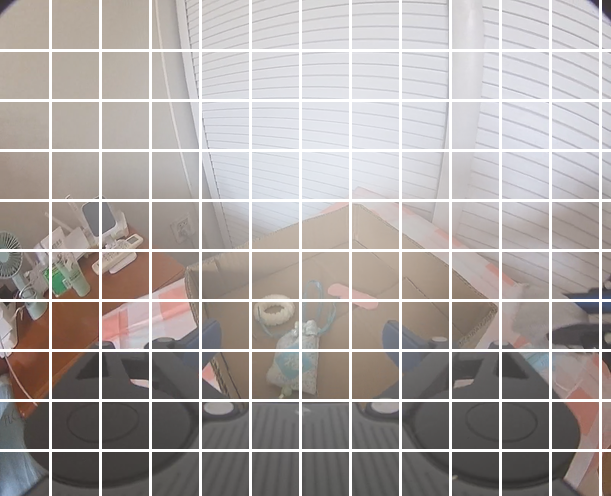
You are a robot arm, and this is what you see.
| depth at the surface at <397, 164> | 0.506 m |
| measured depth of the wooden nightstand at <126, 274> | 0.513 m |
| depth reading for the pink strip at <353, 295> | 0.341 m |
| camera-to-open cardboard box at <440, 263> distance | 0.288 m |
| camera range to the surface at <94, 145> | 0.593 m |
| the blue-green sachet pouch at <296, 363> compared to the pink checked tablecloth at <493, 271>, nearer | The blue-green sachet pouch |
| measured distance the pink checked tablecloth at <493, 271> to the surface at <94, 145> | 0.956 m |
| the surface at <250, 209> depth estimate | 0.890 m |
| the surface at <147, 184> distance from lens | 0.783 m |
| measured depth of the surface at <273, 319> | 0.312 m |
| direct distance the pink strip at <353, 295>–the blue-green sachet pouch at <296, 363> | 0.122 m |
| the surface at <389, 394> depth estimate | 0.063 m |
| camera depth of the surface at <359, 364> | 0.269 m |
